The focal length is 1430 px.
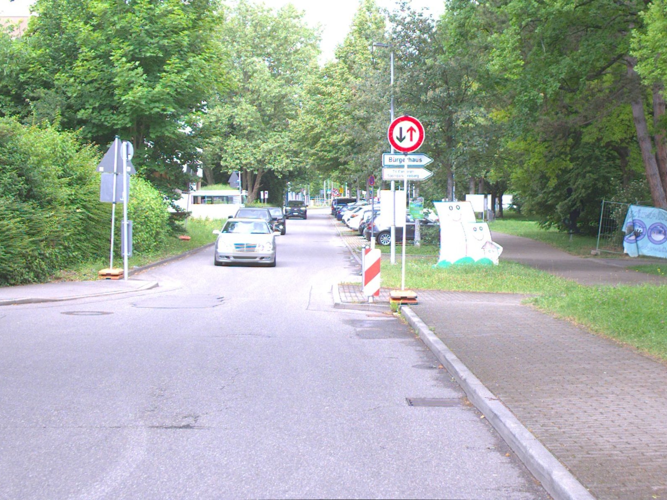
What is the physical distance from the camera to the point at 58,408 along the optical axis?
11.3 m

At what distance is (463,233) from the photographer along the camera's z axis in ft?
119

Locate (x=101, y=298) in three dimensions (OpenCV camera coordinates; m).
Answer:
(-4.06, 0.84, 25.07)

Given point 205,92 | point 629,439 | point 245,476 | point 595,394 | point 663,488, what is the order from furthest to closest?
point 205,92 > point 595,394 > point 629,439 > point 245,476 > point 663,488

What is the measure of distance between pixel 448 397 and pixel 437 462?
127 inches

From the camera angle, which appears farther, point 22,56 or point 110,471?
point 22,56

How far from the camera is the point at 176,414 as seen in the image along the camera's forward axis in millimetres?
11007

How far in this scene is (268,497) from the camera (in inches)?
309

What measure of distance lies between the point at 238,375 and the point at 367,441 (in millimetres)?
3979

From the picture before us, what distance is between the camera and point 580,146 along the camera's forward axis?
5736 centimetres

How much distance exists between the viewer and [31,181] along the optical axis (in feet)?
89.4

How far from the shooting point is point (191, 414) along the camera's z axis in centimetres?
1095

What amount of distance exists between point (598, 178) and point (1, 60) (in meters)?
26.1

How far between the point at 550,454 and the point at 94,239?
23990 mm

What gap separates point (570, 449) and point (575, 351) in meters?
6.01

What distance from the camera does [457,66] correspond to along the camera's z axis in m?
38.3

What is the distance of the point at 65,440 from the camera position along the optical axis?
9782mm

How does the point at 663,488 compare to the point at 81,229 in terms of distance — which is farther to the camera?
the point at 81,229

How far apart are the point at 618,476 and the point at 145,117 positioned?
3820 cm

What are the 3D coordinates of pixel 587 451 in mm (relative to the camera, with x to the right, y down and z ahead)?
(1567, 1240, 8808)

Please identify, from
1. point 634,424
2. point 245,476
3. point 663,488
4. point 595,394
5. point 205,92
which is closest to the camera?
point 663,488

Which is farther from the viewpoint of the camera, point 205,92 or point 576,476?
point 205,92

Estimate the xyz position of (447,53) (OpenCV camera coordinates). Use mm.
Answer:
(3220, -5521, 40340)
